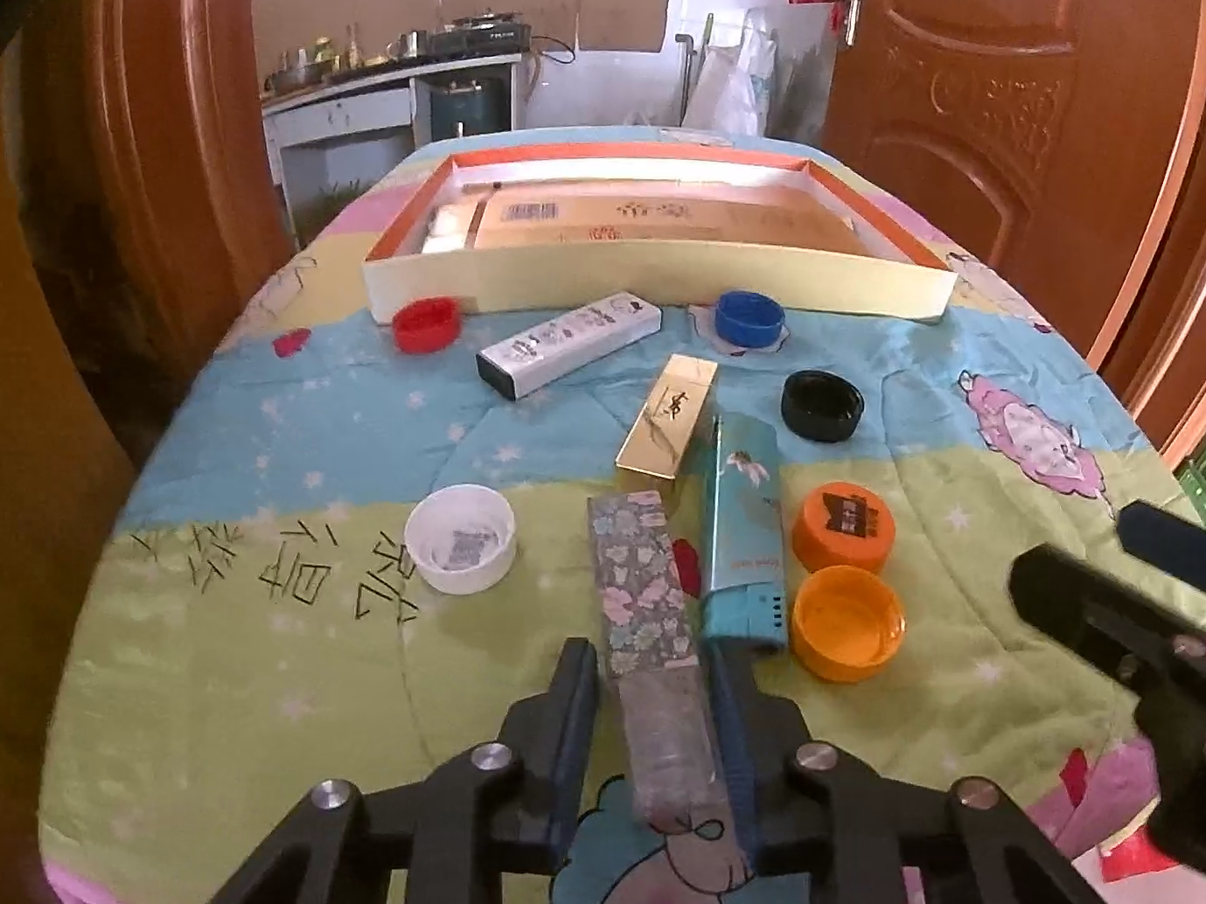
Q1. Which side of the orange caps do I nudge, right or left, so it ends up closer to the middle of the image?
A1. Right

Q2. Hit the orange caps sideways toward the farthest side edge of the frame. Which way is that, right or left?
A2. Left

